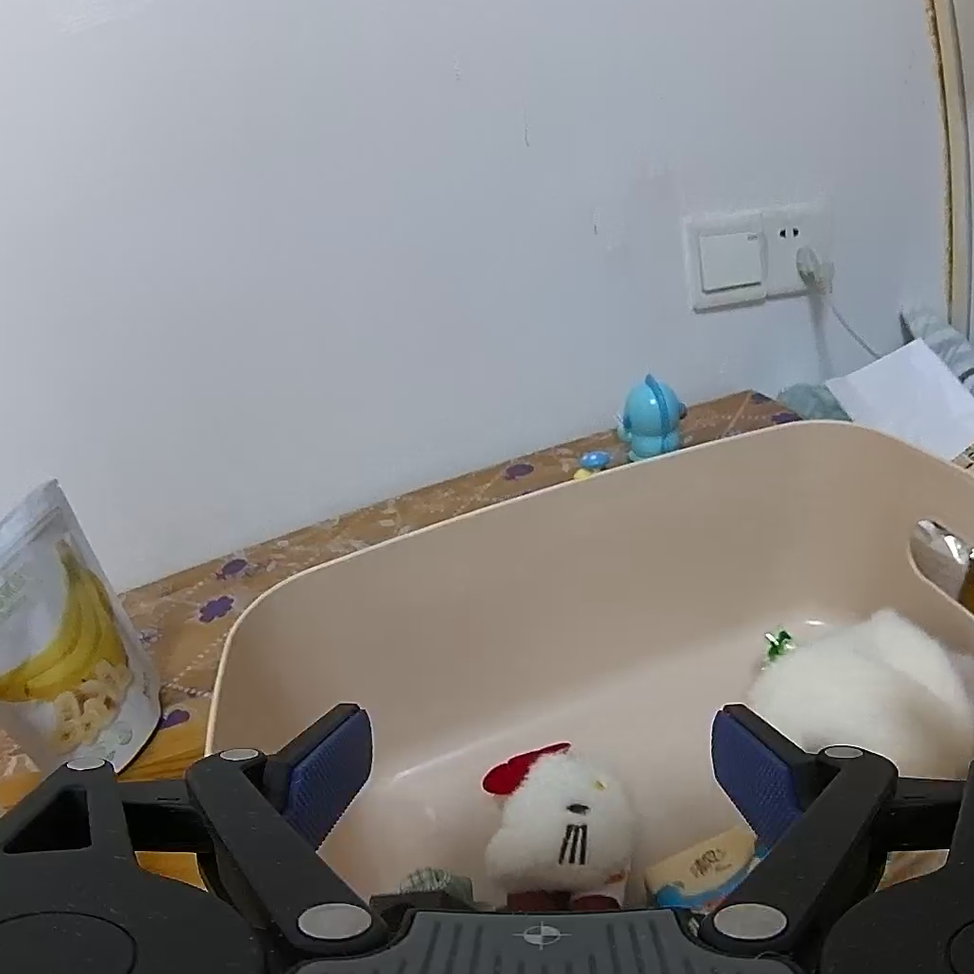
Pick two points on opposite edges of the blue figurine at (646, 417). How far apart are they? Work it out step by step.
Actual span ≈ 4.7 cm
Edges: (620, 414), (680, 422)
Span in the image = √((680 − 620)² + (422 − 414)²) = 61 px
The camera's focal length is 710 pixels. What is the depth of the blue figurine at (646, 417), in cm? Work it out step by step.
Depth = focal length × actual span ÷ span in the image = 710 × 4.7 ÷ 61 = 54.7 cm
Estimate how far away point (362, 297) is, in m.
0.504
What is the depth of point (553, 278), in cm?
55.5
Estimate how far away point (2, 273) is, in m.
0.378
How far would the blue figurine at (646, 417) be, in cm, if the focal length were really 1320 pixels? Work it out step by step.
Depth = focal length × actual span ÷ span in the image = 1320 × 4.7 ÷ 61 = 101.7 cm
